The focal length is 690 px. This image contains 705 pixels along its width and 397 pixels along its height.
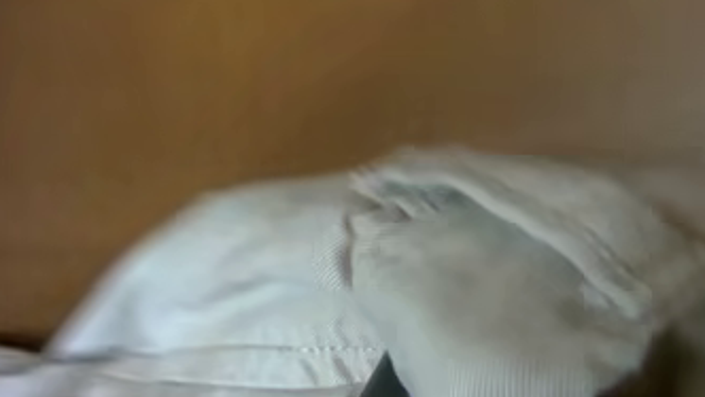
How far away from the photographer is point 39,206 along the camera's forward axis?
38.4 centimetres

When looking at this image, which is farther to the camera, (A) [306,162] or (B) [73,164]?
(B) [73,164]

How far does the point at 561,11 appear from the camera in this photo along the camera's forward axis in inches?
8.15

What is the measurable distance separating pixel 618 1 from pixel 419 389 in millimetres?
160

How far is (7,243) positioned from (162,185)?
12.9 centimetres

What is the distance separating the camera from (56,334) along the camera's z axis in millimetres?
360

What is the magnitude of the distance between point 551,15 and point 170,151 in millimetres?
185

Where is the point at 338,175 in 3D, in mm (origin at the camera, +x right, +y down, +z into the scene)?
(-4, -9, 256)

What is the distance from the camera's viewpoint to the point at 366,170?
25.0 centimetres

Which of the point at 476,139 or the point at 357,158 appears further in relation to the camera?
the point at 357,158

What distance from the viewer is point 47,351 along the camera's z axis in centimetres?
36.2

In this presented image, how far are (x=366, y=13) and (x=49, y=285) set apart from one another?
0.22m

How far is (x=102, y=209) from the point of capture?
34.8 cm

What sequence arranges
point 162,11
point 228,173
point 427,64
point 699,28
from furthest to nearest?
point 162,11 → point 228,173 → point 427,64 → point 699,28

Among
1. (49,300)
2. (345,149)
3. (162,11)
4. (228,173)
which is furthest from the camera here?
(49,300)

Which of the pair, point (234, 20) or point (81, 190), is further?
point (81, 190)

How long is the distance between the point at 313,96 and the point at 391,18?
1.76 inches

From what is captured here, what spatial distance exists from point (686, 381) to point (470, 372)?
92 mm

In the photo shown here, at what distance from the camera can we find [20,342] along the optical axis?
0.38 meters

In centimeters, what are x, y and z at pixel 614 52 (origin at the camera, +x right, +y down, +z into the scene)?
(7.8, -4.3, 19.5)

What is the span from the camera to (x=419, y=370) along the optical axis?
81 millimetres

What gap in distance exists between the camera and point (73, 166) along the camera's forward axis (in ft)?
1.21

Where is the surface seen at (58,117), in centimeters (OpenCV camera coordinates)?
(-15.4, -4.4, 38.3)
